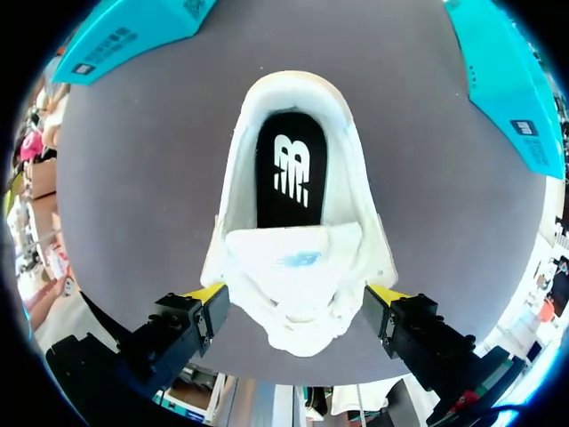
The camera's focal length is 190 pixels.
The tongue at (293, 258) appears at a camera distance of 10.3 cm.
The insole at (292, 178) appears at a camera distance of 14.9 cm.
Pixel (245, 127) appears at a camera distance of 9.0 cm.
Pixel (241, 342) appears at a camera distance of 26.5 cm.
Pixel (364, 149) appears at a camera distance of 18.0 cm.
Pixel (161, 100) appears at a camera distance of 15.8 cm.
